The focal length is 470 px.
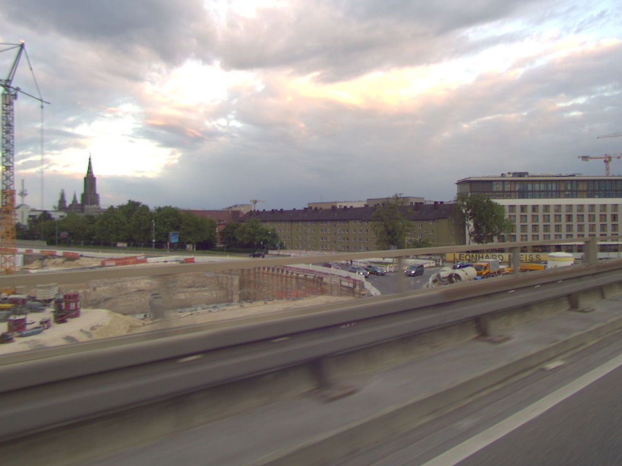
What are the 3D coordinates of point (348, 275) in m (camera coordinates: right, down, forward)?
(6.24, 6.77, 78.52)

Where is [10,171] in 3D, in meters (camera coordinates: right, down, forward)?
(-40.54, -8.07, 63.79)

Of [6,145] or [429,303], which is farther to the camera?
[6,145]

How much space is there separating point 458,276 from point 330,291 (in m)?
20.9

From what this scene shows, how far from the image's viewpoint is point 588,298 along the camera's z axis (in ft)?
23.4

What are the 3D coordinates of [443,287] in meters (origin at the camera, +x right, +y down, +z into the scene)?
(18.52, 7.32, 65.88)

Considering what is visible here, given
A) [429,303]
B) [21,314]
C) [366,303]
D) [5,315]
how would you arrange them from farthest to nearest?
[366,303]
[429,303]
[21,314]
[5,315]

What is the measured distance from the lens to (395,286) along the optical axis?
228 feet

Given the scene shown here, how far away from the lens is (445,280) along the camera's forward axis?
76.5m

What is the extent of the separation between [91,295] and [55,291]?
5.47m

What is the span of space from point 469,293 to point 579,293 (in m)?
29.4

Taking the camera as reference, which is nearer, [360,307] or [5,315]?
[5,315]

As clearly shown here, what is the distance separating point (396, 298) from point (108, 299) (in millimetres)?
49535

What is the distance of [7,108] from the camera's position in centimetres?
6304

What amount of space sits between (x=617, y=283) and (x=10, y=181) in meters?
72.9

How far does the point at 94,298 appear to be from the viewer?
7956 cm

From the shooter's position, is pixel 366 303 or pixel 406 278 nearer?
pixel 366 303

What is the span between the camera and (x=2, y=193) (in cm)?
6343

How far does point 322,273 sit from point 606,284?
68.3m

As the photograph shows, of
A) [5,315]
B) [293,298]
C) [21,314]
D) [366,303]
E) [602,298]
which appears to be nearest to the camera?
[602,298]

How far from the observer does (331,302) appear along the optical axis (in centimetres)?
6202

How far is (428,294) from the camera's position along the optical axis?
63.1m

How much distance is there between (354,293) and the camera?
6773cm
